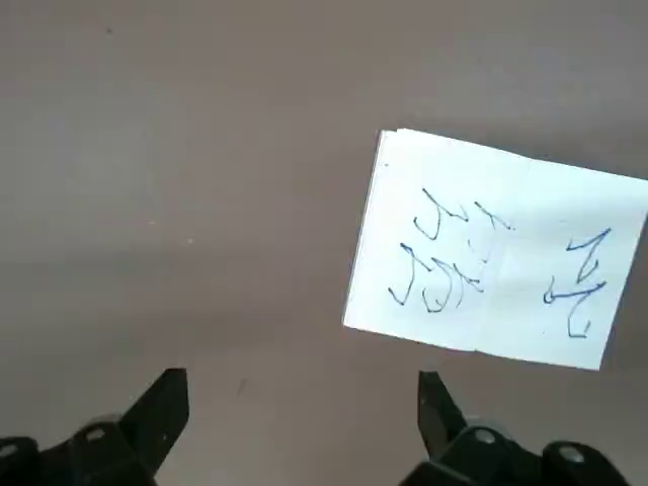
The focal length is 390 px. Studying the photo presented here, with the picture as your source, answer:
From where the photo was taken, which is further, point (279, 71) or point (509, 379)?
point (509, 379)

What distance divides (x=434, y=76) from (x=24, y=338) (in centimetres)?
53.4

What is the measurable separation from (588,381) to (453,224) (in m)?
0.239

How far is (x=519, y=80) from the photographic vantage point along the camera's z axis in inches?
15.07

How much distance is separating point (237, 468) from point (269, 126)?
39.8cm

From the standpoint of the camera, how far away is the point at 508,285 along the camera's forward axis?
41.2 cm

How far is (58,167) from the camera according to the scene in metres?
0.413

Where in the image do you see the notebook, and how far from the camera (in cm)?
(493, 250), 40.5 cm

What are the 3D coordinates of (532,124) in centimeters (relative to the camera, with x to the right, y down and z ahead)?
(20.6, -12.4, 38.9)

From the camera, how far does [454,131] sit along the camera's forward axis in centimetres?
39.3

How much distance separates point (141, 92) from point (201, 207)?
129 millimetres

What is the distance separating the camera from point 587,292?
412mm

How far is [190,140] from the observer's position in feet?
1.323

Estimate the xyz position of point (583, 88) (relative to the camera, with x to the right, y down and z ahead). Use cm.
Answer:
(25.3, -15.7, 38.2)

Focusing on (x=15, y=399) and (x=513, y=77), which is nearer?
(x=513, y=77)

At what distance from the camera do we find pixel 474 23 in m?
0.375

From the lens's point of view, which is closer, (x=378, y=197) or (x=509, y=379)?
(x=378, y=197)

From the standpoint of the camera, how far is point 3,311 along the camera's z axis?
44.3 cm
